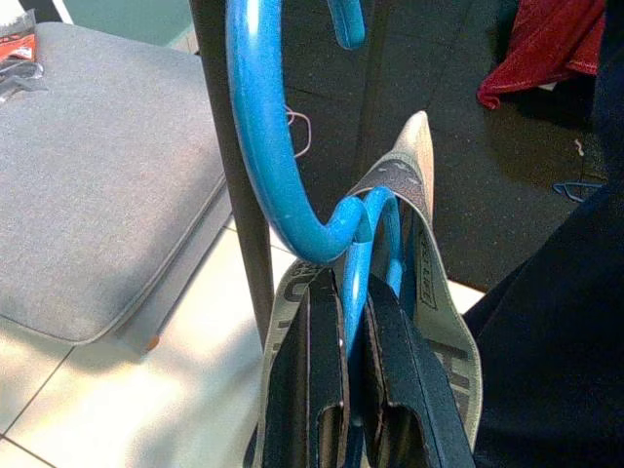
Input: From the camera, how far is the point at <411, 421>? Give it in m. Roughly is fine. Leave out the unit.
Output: 0.06
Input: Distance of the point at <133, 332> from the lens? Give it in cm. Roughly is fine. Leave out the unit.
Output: 56
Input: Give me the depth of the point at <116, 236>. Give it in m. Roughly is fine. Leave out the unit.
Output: 0.50
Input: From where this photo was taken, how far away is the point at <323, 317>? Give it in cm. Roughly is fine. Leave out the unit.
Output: 8
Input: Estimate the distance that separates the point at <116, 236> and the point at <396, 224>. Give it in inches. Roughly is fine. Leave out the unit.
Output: 18
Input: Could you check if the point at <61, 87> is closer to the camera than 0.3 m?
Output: no
